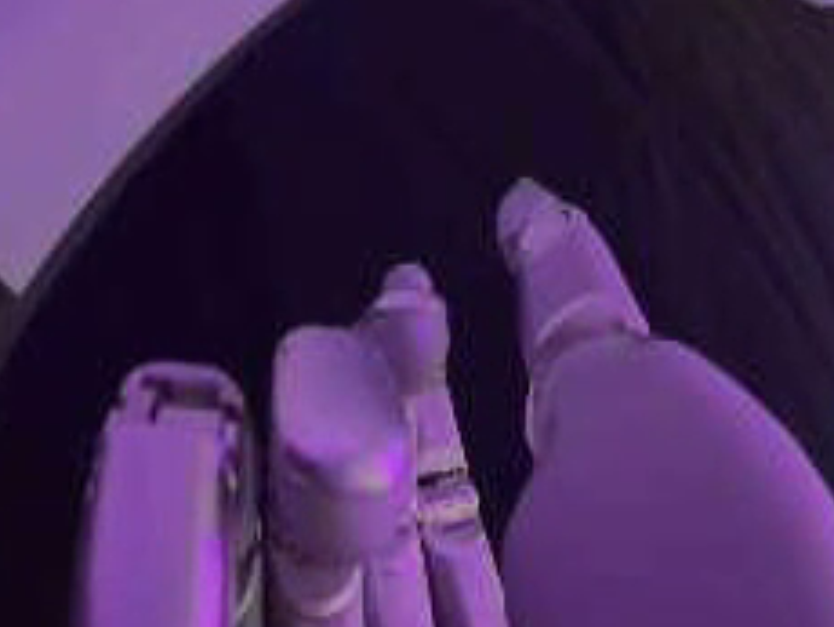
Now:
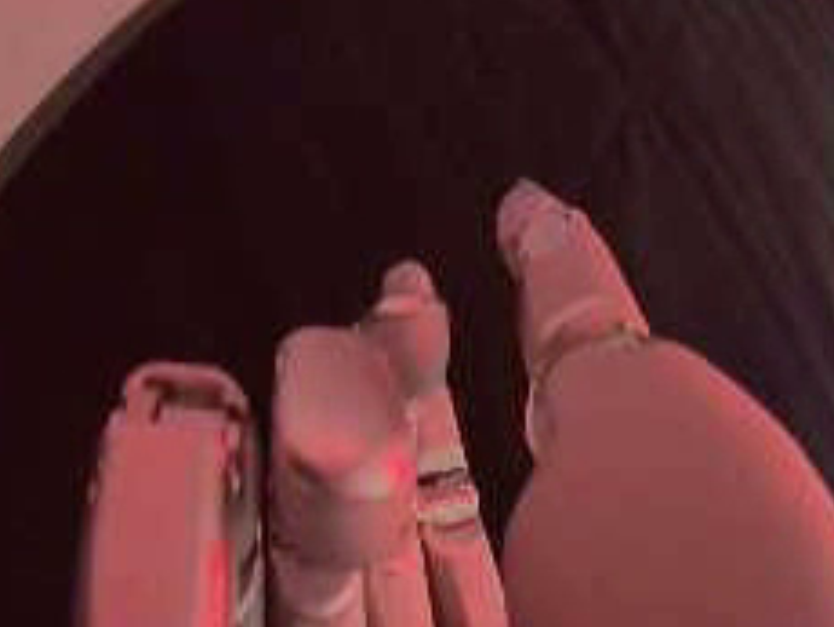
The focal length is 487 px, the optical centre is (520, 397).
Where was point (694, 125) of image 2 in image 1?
[715, 140]
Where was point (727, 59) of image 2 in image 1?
[743, 71]
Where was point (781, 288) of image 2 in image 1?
[805, 296]
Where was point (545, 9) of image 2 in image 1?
[566, 35]
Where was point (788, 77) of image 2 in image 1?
[804, 84]
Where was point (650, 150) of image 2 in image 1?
[674, 169]
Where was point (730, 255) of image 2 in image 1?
[755, 268]
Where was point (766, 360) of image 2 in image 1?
[794, 370]
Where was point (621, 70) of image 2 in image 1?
[642, 91]
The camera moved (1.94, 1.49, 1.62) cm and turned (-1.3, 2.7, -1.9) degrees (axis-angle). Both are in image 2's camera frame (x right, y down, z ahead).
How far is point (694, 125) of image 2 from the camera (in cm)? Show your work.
In image 1: (715, 140)
Lens distortion: too large to triangulate
Estimated depth ≈ 95.8 cm
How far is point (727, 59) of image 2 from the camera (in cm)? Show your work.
In image 1: (743, 71)
Lens distortion: too large to triangulate
Estimated depth ≈ 109.2 cm
